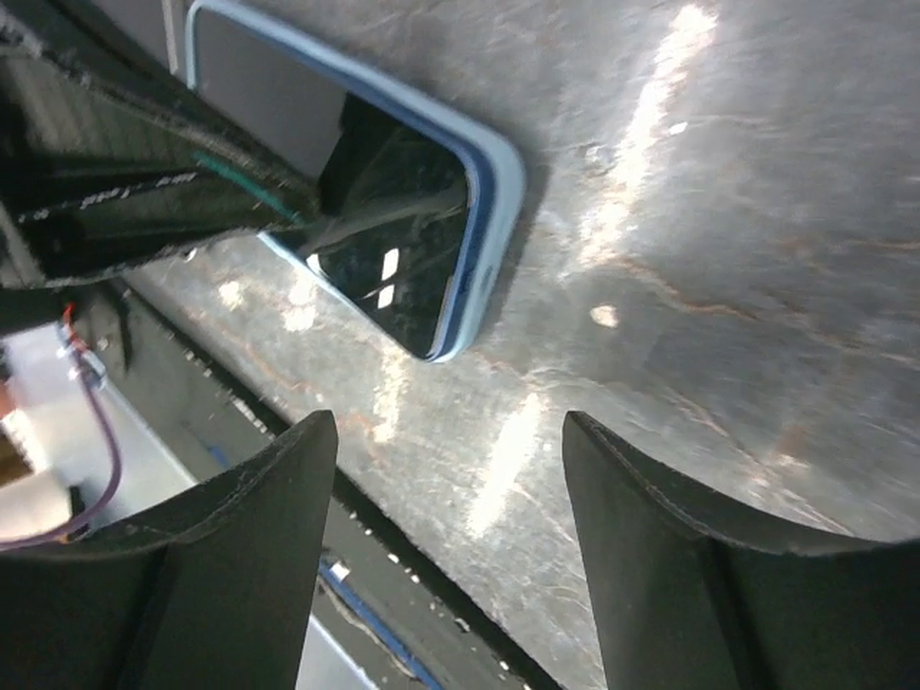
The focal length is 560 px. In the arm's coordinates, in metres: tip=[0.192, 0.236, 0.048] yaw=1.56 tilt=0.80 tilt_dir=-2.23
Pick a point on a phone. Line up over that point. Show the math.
Phone: at (420, 183)
Spot straight below the gripper: (530, 372)
Gap right in the image ≈ -0.029 m
Gap up in the image ≈ 0.057 m
Image right, in the arm's axes = (cos(yaw), sin(yaw)) = (cos(1.56), sin(1.56)) = (0.011, 1.000)
Image up, in the arm's axes = (-sin(yaw), cos(yaw)) = (-1.000, 0.011)
Move = gap right × image right + gap up × image up = -0.029 × (0.011, 1.000) + 0.057 × (-1.000, 0.011) = (-0.057, -0.028) m
Target = tip + move = (0.192, 0.236) + (-0.057, -0.028) = (0.135, 0.208) m
Distance to move = √((-0.057)² + (-0.028)²) = 0.064 m
Lined up before moving (within 0.02 m)? 0.064 ≥ 0.02, so no
